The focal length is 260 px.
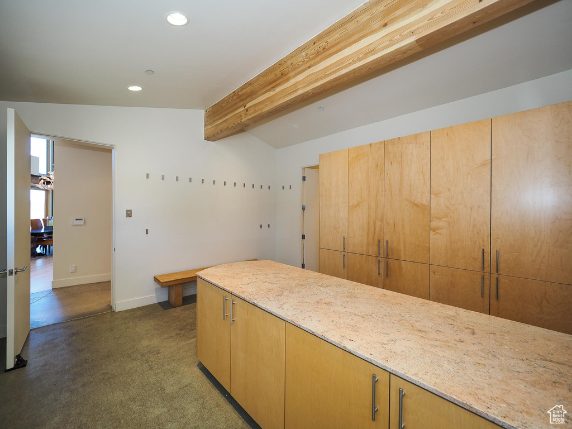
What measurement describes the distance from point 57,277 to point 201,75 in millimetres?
4504

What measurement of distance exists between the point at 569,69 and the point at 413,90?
1277mm

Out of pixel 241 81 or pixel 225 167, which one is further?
pixel 225 167

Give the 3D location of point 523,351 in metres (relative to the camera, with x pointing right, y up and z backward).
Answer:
(0.94, -0.54, -1.01)

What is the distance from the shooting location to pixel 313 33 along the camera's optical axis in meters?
2.16

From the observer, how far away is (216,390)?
2.05 meters

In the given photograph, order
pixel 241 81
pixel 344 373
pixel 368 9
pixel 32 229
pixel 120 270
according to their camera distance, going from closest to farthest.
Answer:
pixel 344 373 < pixel 368 9 < pixel 241 81 < pixel 120 270 < pixel 32 229

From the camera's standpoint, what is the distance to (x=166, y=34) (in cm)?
204

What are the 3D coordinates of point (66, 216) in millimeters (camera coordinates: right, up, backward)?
(-3936, -35, -4582)

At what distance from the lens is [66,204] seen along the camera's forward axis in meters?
4.59

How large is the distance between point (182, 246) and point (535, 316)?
14.1 feet

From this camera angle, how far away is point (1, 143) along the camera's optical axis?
2.83 metres

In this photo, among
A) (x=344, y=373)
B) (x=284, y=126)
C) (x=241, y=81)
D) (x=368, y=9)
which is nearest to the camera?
(x=344, y=373)

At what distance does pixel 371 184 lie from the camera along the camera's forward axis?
3.16m

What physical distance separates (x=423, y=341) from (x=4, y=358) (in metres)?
3.63

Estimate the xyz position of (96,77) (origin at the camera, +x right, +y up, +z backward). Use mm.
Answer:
(-1947, 1402, -2627)

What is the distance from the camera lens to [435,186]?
8.59ft

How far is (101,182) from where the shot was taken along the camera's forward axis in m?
4.97

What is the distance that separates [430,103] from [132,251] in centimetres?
447

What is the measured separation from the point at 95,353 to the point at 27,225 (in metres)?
1.49

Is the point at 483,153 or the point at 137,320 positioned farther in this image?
the point at 137,320

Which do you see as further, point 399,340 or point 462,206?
point 462,206

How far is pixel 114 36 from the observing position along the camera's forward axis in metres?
2.01
